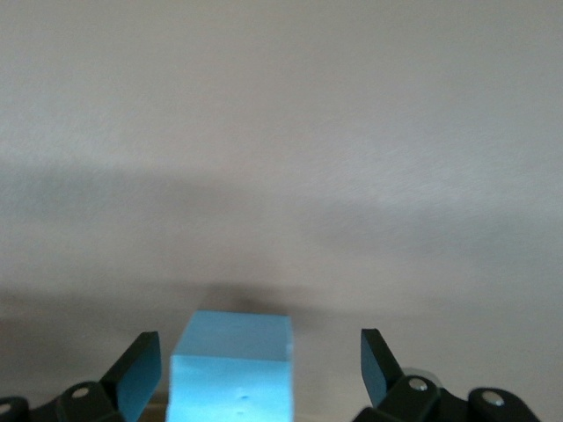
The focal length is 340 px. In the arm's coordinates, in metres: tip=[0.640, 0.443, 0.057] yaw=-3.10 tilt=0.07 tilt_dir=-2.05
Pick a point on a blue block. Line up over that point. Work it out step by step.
Blue block: pixel (231, 367)
Going straight down, the gripper lands at: (263, 299)
Offset right in the image ~ -0.012 m
Offset up in the image ~ -0.010 m
Image right, in the arm's axes = (cos(yaw), sin(yaw)) = (cos(-3.10), sin(-3.10)) = (-0.999, -0.042)
Image up, in the arm's axes = (-sin(yaw), cos(yaw)) = (0.042, -0.999)
Move = offset right * image right + offset up * image up = -0.012 * (-0.999, -0.042) + (-0.010) * (0.042, -0.999) = (0.012, 0.010) m
Goal = tip + move = (0.640, 0.443) + (0.012, 0.010) = (0.652, 0.453) m
Length of the move = sqrt(0.012**2 + 0.010**2) = 0.016 m
Lined up before moving (within 0.02 m)? 0.016 < 0.02, so yes
